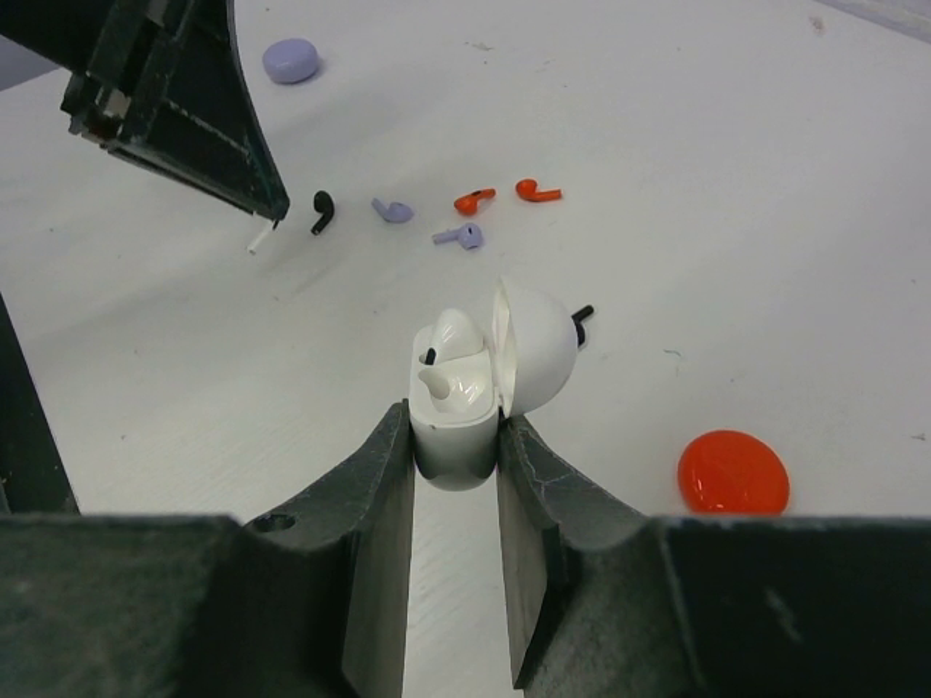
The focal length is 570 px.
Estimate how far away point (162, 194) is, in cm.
43.1
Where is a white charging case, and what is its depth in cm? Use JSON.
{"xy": [480, 381], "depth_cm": 13.1}
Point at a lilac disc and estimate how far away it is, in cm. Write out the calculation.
Pixel: (288, 61)
Endpoints: (264, 66), (318, 55)
Apparent size = √((318 - 264)² + (66 - 55)²) = 55 px
Real size ≈ 4.8 cm
Distance = focal length × real size / apparent size = 570 × 4.8 / 55 = 49.7 cm
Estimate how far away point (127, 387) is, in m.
0.335
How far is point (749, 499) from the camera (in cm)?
25.3
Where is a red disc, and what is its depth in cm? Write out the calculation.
Pixel: (732, 473)
Endpoints: (678, 472), (786, 472)
Apparent size = 786 - 678 = 108 px
Real size ≈ 4.7 cm
Distance = focal length × real size / apparent size = 570 × 4.7 / 108 = 24.8 cm
